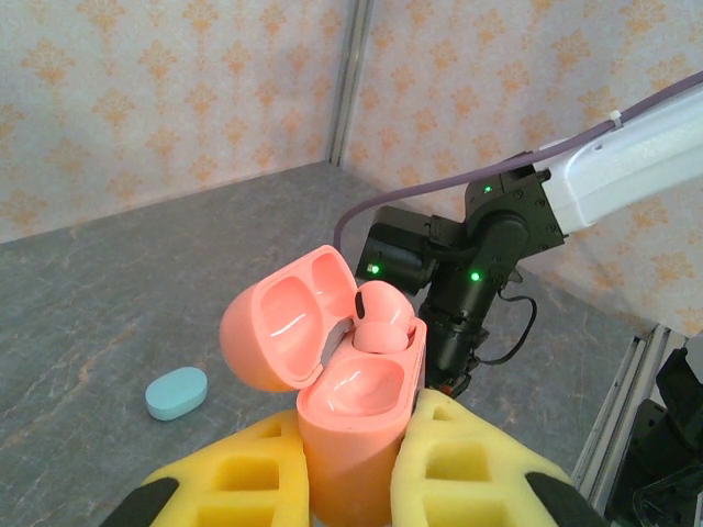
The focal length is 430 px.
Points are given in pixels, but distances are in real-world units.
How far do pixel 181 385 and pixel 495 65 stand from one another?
70.4 centimetres

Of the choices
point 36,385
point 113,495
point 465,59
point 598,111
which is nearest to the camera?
point 113,495

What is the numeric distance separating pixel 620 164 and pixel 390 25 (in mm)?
690

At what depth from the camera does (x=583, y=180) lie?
29.9 cm

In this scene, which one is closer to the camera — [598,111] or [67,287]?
[67,287]

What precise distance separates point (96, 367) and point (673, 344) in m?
0.81

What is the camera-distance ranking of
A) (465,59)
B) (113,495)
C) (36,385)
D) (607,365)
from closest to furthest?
(113,495) < (36,385) < (607,365) < (465,59)

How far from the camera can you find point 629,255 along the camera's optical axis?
2.317 feet

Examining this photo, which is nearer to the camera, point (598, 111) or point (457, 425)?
point (457, 425)

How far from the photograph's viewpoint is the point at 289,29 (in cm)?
77.7

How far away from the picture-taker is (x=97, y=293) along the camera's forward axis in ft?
1.76

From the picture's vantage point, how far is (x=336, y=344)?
0.10m

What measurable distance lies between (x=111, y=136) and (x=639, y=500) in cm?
79.8

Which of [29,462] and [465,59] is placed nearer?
[29,462]

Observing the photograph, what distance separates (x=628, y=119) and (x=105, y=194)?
26.89 inches

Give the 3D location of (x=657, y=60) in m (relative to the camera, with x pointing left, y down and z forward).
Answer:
(-0.438, -0.287, 0.603)

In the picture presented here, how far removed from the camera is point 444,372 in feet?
1.26

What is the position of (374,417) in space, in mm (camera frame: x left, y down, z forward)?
(-5, 26, 74)

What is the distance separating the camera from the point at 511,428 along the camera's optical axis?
48.5 centimetres

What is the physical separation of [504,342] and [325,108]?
63.4 centimetres

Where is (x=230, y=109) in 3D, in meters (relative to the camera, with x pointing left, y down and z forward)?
(0.207, -0.277, 0.768)

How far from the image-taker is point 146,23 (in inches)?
23.51

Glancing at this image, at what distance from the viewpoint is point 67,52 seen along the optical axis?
1.786 feet
